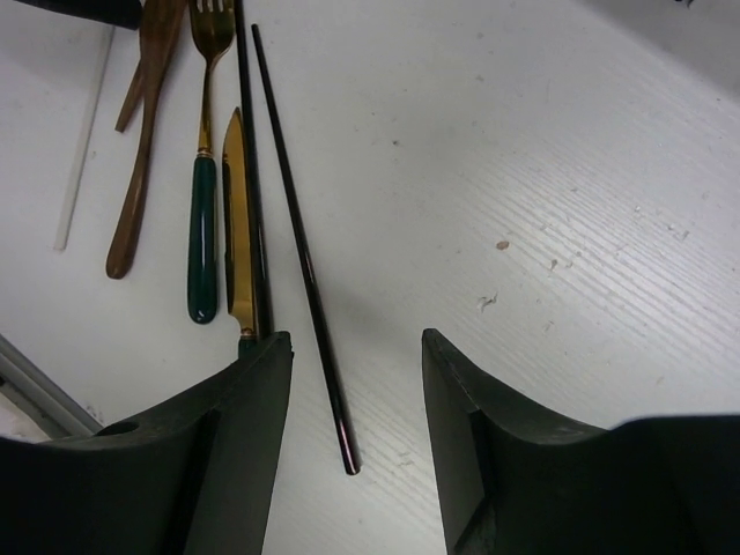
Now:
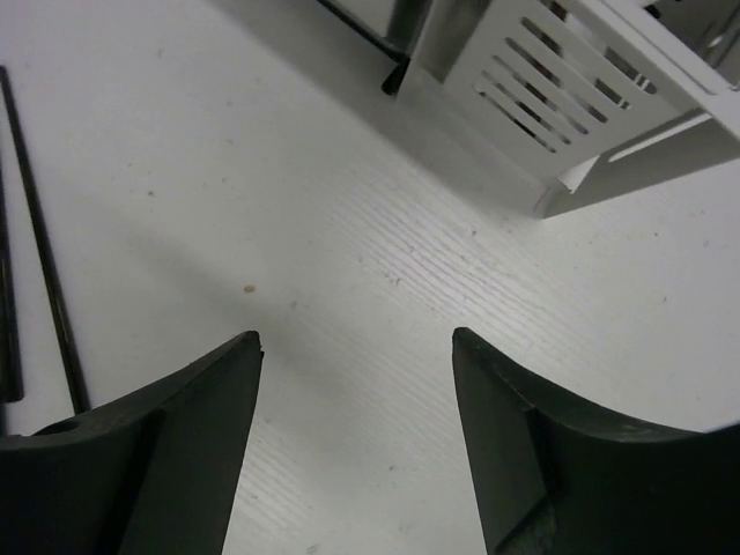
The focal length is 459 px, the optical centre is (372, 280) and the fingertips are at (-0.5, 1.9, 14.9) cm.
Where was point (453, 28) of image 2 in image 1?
out of view
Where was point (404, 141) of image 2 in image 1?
[694, 55]
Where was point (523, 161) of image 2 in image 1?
out of view
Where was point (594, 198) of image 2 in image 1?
out of view
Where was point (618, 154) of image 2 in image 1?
out of view
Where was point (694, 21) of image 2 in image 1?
out of view
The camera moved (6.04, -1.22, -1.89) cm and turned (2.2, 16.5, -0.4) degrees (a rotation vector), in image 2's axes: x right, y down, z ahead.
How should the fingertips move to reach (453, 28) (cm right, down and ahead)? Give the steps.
Same point in image 1: out of view, so can't triangulate
Depth ≈ 18.1 cm
Right of the camera ≈ 3.3 cm
Down from the camera ≈ -10.1 cm
Offset = (right, down, depth) - fingertips = (3.3, -10.1, 18.1) - (-0.5, 1.9, 14.9) = (3.8, -12.0, 3.2) cm
Is that point where the fingertips would close? no
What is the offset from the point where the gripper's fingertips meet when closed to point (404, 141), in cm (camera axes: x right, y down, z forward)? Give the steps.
Same point in image 1: (694, 55)
Lens distortion: small
Without the rotation = (694, 55) rotated by (-2.2, -16.5, 0.4) degrees = (524, 107)
Parallax in x = 524 - 404 = 120 px
Pixels from centre = 524 - 372 = 152 px
Depth = (focal length * move right - pixels from centre * move ahead) / parallax = (459 * 6.04 - 152 * (-1.89)) / 120 = (2772.36 - (-287.28)) / 120 = 3059.64 / 120 = 25.5 cm
Right of the camera = (x - centre x) * depth / focal length = (404 - 372) * 25.5 / 459 = 1.8 cm
Down from the camera = (y - centre y) * depth / focal length = (141 - 280) * 25.5 / 459 = -7.7 cm
Offset = (right, down, depth) - fingertips = (1.8, -7.7, 25.5) - (-0.5, 1.9, 14.9) = (2.3, -9.6, 10.6) cm
Is that point where the fingertips would close? no
